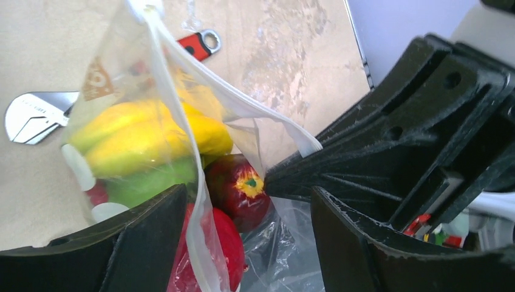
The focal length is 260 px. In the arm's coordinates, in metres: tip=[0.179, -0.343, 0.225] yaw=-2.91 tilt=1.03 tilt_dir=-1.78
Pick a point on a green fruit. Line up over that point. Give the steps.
Green fruit: at (131, 188)
Spot straight below the gripper: (152, 173)
Offset right in the picture ≈ -0.045 m
Offset up in the picture ≈ -0.004 m
Picture right, in the arm's axes = (cos(yaw), sin(yaw)) = (cos(-2.91), sin(-2.91)) = (-0.973, -0.230)
Picture up, in the arm's axes = (-sin(yaw), cos(yaw)) = (0.230, -0.973)
Move = offset right * picture right + offset up * picture up = -0.045 * (-0.973, -0.230) + (-0.004) * (0.230, -0.973) = (0.043, 0.014) m
New position = tip + move = (0.179, -0.343) + (0.043, 0.014) = (0.222, -0.329) m
Length of the move = sqrt(0.043^2 + 0.014^2) = 0.045 m
Lined up to begin with (within 0.02 m)? 0.045 >= 0.02, so no
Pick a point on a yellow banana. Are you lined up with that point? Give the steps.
Yellow banana: at (150, 142)
Spot straight below the gripper: (152, 173)
Offset right in the picture ≈ -0.036 m
Offset up in the picture ≈ 0.029 m
Picture right, in the arm's axes = (cos(yaw), sin(yaw)) = (cos(-2.91), sin(-2.91)) = (-0.973, -0.230)
Picture up, in the arm's axes = (-sin(yaw), cos(yaw)) = (0.230, -0.973)
Move = offset right * picture right + offset up * picture up = -0.036 * (-0.973, -0.230) + 0.029 * (0.230, -0.973) = (0.042, -0.020) m
New position = tip + move = (0.179, -0.343) + (0.042, -0.020) = (0.221, -0.363) m
Length of the move = sqrt(0.042^2 + (-0.020)^2) = 0.047 m
Lined up (within 0.02 m)? 0.047 >= 0.02, so no
